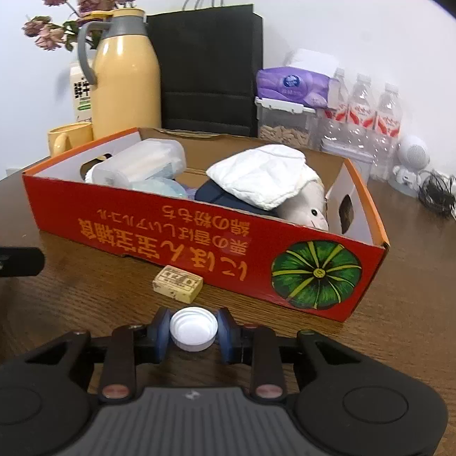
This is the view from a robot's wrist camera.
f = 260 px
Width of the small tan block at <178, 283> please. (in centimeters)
2.3 centimeters
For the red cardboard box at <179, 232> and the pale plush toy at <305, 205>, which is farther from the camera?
The pale plush toy
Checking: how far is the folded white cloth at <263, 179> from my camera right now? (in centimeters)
19.3 centimeters
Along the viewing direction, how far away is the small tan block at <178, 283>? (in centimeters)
18.7 centimeters
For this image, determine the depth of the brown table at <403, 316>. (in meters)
0.168 meters
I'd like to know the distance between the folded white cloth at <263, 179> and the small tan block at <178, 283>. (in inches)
4.0 inches
